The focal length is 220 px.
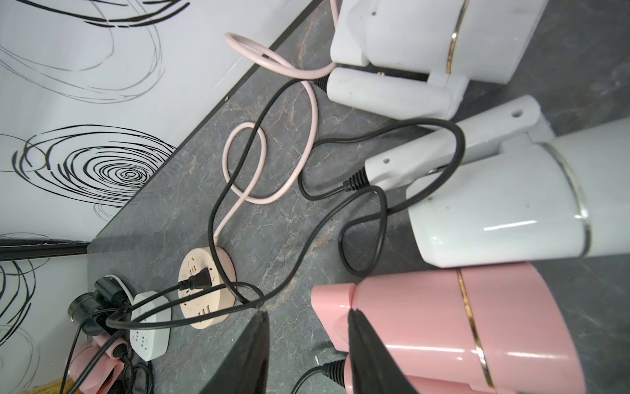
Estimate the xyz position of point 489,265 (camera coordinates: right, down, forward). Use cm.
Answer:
(11.7, 4.2, 14.3)

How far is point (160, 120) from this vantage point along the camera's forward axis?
432 mm

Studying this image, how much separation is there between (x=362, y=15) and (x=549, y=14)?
0.141m

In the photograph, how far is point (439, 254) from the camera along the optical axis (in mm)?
150

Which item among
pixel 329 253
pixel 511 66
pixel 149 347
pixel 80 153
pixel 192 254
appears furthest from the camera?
pixel 80 153

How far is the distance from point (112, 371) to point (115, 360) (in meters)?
0.019

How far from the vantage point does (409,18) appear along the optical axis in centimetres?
16.6

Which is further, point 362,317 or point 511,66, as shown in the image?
point 511,66

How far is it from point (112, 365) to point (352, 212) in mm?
612

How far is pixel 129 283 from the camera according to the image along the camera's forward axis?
1.711 feet

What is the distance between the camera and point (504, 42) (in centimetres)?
13.9

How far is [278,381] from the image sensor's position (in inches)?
10.78

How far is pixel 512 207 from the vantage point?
12.3 centimetres

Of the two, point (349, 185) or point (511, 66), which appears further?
point (349, 185)

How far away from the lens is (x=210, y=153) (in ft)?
1.293

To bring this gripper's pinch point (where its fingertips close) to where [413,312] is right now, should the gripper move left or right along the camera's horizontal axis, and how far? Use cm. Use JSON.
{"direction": "right", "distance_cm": 7.0}

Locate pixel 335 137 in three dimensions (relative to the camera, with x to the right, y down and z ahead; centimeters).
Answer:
(3.2, -6.4, 26.1)

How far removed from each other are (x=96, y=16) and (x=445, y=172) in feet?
1.379

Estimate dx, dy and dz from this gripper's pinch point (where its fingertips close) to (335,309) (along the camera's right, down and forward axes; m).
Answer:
(0.022, 0.038, 0.089)

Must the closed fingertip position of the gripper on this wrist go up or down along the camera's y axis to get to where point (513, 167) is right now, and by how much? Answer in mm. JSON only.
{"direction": "up", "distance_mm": 66}

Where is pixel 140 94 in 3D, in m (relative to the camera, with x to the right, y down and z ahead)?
(-0.286, -0.161, 0.375)

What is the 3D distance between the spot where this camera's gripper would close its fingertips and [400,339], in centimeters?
9.2

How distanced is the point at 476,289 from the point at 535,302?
0.081 ft

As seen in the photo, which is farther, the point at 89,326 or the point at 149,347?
the point at 89,326

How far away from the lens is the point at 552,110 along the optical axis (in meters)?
0.163

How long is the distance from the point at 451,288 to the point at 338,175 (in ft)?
0.489

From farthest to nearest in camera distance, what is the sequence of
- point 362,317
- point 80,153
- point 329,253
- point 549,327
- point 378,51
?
point 80,153 → point 329,253 → point 378,51 → point 549,327 → point 362,317
